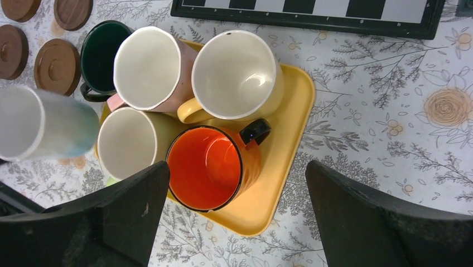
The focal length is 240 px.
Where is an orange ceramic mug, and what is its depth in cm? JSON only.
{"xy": [214, 157], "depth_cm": 32.3}
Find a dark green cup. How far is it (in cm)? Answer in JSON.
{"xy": [109, 33], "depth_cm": 29.9}
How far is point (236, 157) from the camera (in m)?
0.31
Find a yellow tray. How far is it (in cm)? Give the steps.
Pixel: (245, 216)
Opposite edges: (228, 228), (311, 79)
Apparent size = sqrt((311 - 228)^2 + (228 - 79)^2) = 171 px
True size ≈ 21.5 cm
Distance from the camera = focal length * true size / apparent size = 240 * 21.5 / 171 = 30.2 cm
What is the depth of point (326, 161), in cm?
28.7
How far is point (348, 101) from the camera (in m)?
0.28
